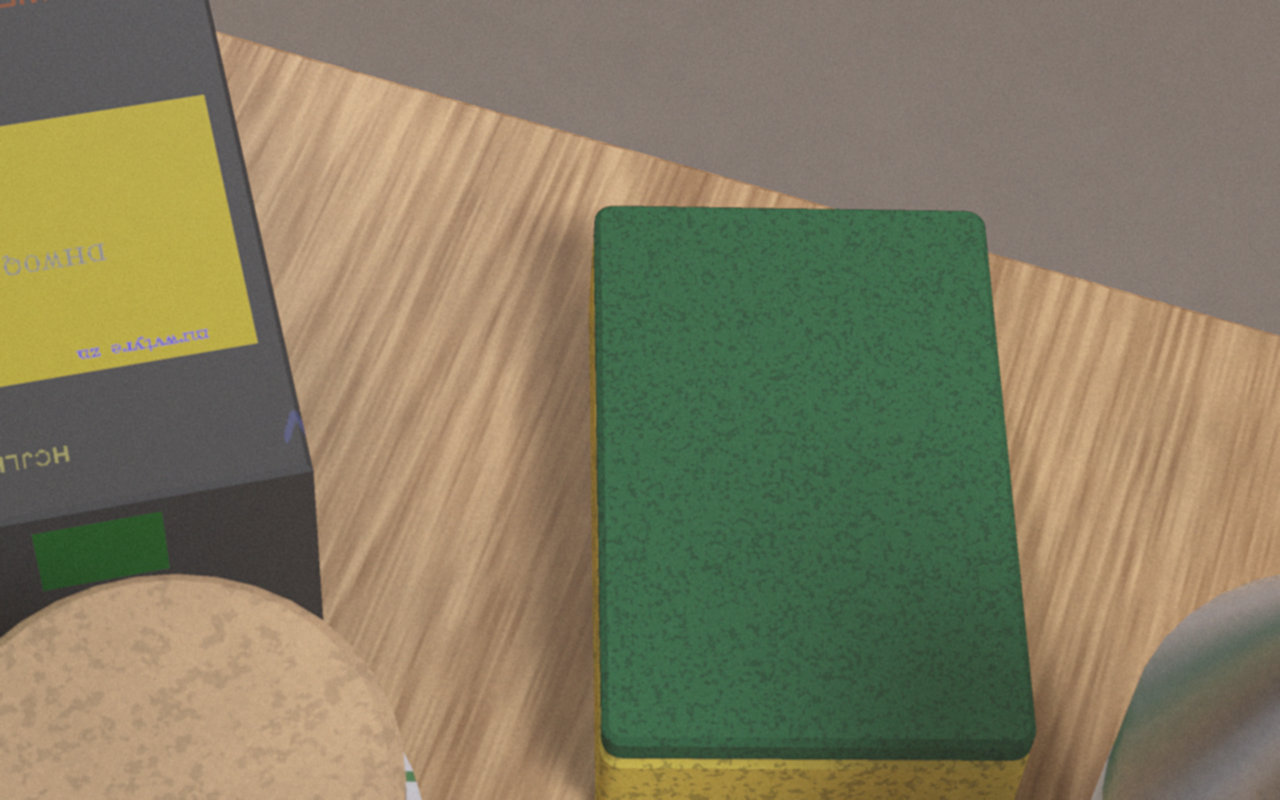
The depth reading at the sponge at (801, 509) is 47.6 cm.
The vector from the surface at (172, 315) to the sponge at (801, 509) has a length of 10.2 cm.
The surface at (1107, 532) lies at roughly 50.9 cm from the camera.
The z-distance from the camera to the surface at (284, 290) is 52.7 cm.
